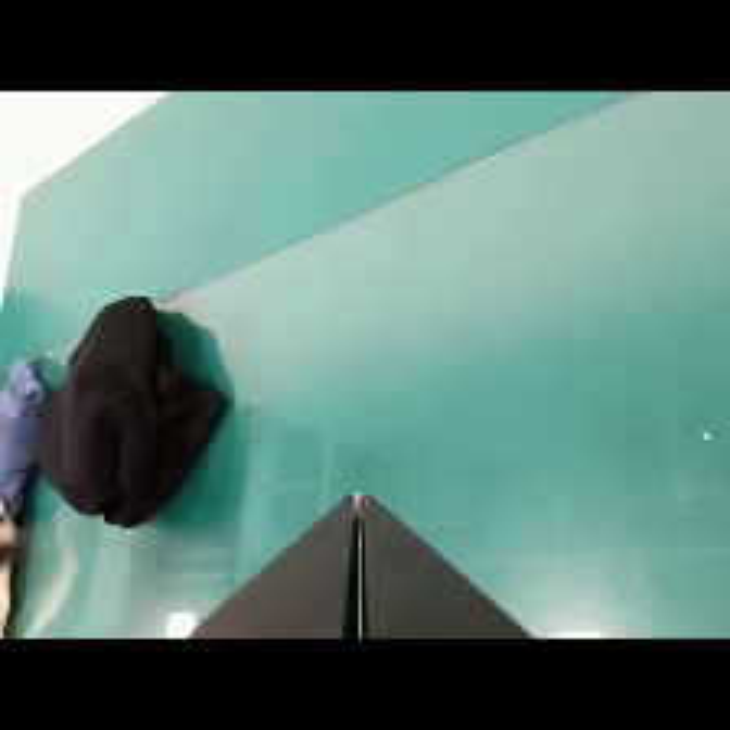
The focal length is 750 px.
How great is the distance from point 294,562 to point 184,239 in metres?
0.760

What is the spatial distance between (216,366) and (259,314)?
69 mm

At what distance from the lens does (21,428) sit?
901mm

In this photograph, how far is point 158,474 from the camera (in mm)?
700

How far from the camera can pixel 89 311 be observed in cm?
94.3

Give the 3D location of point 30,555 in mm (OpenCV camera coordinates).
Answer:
(-333, 175, 872)

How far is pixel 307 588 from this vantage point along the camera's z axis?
4.68 inches

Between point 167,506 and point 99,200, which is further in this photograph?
point 99,200

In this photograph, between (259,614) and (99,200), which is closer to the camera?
(259,614)

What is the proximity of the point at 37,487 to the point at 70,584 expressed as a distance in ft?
0.516

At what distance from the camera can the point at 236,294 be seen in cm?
75.0

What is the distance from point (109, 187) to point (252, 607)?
0.987m

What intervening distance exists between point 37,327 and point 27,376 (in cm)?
11.2

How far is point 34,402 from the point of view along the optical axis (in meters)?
0.909

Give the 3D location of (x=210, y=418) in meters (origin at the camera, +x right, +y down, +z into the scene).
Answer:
(-0.100, 0.012, 0.700)

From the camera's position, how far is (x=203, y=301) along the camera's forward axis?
0.785 m

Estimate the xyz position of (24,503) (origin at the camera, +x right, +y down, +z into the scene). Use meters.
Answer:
(-0.360, 0.121, 0.920)

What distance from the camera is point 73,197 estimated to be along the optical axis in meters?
1.072

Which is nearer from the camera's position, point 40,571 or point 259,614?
point 259,614

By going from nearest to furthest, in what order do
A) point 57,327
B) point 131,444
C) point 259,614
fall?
point 259,614 → point 131,444 → point 57,327

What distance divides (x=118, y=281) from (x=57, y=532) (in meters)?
0.308

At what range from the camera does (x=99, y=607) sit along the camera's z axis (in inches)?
29.69

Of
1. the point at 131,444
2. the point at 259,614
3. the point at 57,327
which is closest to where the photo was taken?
the point at 259,614
